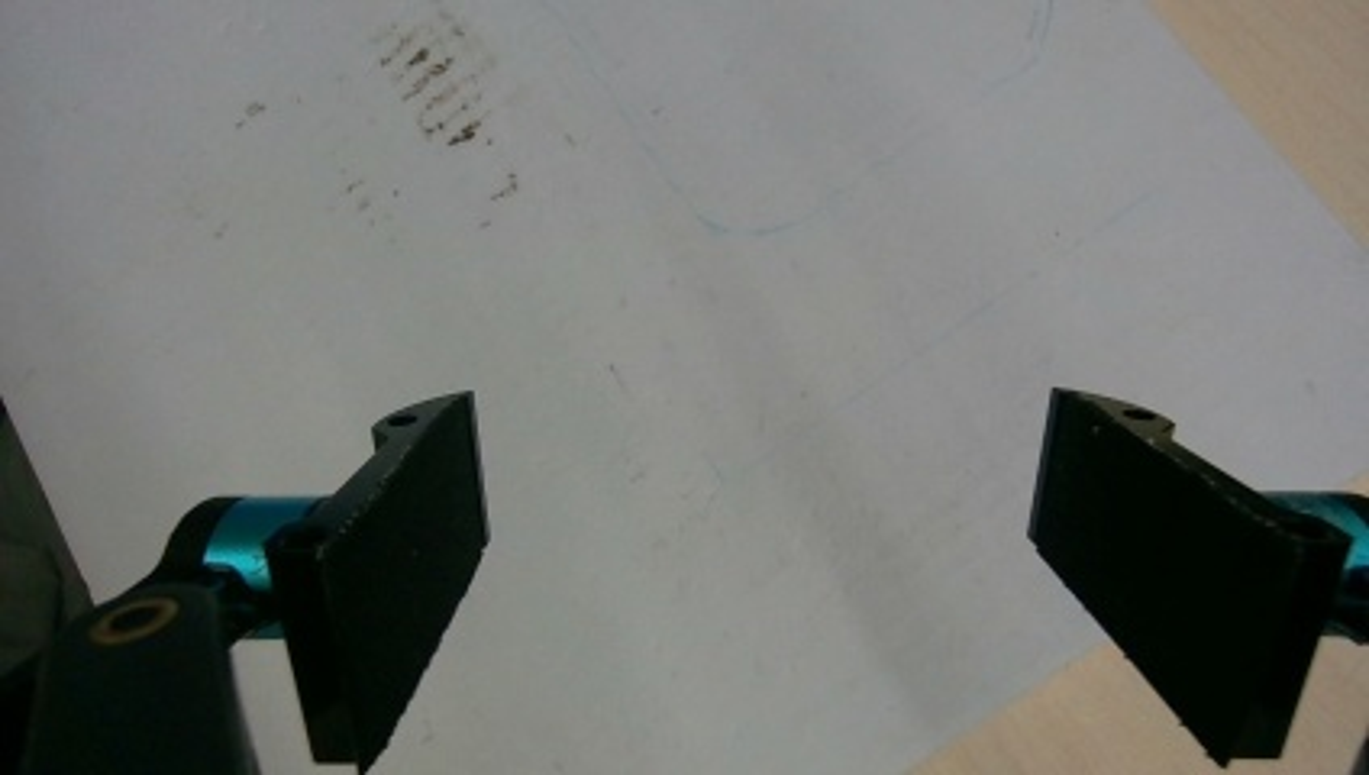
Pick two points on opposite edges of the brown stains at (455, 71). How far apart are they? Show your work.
Actual size: about 4.0 cm
Edges: (408, 101), (485, 53)
Apparent size = sqrt((485 - 408)^2 + (101 - 53)^2) = 91 px
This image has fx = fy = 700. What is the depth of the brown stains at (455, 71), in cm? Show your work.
Distance = focal length * actual size / apparent size = 700 * 4.0 / 91 = 30.8 cm
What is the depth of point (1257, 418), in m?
0.26
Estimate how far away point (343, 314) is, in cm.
30.1
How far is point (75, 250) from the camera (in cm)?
31.9
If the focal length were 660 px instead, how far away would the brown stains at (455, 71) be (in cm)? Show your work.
Distance = focal length * actual size / apparent size = 660 * 4.0 / 91 = 29.0 cm
